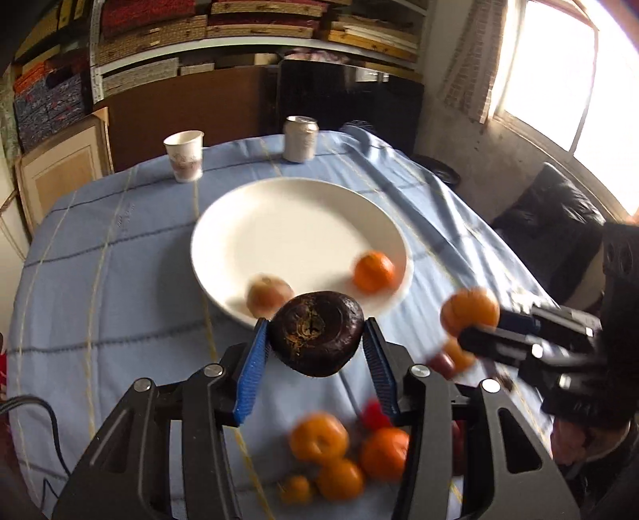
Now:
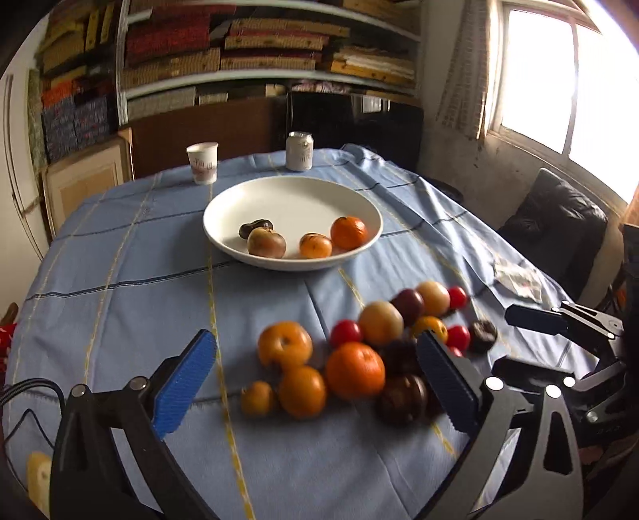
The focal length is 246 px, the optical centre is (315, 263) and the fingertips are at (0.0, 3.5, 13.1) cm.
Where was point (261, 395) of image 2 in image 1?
[302, 491]
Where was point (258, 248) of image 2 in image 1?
[261, 305]
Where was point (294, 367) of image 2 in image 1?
[332, 460]
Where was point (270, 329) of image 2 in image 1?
[302, 427]
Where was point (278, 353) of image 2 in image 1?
[316, 455]
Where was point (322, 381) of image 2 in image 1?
[360, 470]
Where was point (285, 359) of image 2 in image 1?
[323, 459]
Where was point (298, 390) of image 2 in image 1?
[337, 482]
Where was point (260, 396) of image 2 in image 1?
[301, 492]
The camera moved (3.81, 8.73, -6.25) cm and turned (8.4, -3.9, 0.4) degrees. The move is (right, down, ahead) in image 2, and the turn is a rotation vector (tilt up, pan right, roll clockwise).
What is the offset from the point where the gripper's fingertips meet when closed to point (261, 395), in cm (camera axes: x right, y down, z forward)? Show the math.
Match in image 1: (302, 491)
Lens distortion: too large to triangulate
Depth ≈ 15.8 cm
Right of the camera ≈ -4.0 cm
Down from the camera ≈ 9.6 cm
Offset = (right, down, depth) - fingertips = (-4.0, 9.6, 15.8) - (0.0, 3.5, 13.1) = (-4.0, 6.1, 2.7) cm
Between the fingers? no
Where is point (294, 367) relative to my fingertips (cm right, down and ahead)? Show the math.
Match in image 1: (332, 460)
Lens distortion: too large to triangulate
Depth ≈ 17.5 cm
Right of the camera ≈ -1.6 cm
Down from the camera ≈ 7.9 cm
Offset = (right, down, depth) - fingertips = (-1.6, 7.9, 17.5) - (0.0, 3.5, 13.1) = (-1.6, 4.4, 4.4) cm
Between the fingers? no
